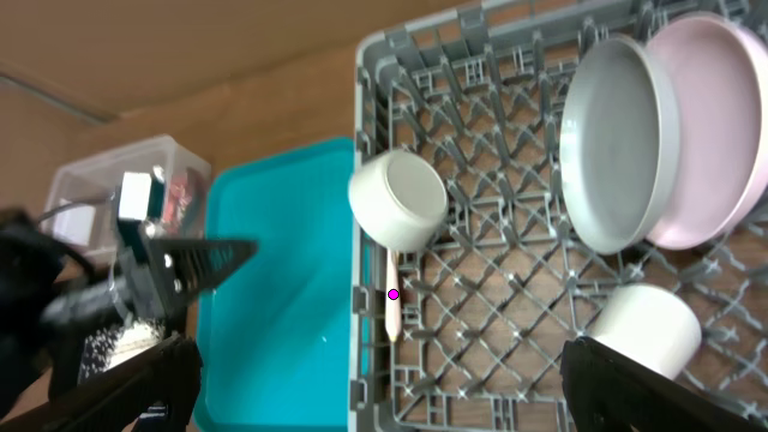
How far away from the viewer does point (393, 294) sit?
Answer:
I'd estimate 45.8cm.
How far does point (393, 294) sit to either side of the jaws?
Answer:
It's 1.2cm right.
